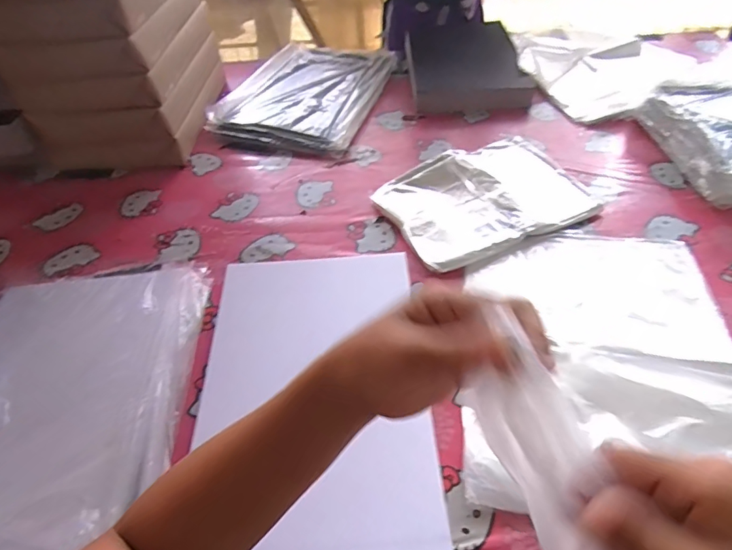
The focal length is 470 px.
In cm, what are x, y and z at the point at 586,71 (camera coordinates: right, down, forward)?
(51.1, -47.2, 108.5)

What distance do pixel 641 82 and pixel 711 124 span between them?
294mm

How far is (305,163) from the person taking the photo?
2.995 feet

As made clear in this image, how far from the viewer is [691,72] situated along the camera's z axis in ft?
3.490

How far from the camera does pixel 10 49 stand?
2.605 ft

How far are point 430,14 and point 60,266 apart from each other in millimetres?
1212

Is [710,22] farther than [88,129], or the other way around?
[710,22]

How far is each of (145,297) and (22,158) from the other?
1.724 feet

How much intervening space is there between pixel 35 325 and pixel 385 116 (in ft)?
2.501

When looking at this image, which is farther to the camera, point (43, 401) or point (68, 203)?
point (68, 203)

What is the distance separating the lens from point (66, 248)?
789 millimetres

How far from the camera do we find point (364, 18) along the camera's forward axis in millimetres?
1730

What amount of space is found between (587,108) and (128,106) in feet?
3.030

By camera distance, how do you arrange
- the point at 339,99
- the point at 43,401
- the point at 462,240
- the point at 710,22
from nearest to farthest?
1. the point at 43,401
2. the point at 462,240
3. the point at 339,99
4. the point at 710,22

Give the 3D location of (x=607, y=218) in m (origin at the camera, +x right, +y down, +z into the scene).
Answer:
(0.393, -0.092, 0.762)

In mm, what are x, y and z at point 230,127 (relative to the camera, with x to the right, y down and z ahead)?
(-288, -312, 991)

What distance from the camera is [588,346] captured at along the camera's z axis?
556 mm

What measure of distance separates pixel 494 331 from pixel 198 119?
965 millimetres

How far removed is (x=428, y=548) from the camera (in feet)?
1.342

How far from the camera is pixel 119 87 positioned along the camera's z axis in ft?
2.810

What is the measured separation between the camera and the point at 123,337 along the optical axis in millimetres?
623

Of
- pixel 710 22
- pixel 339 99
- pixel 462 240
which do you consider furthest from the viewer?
pixel 710 22
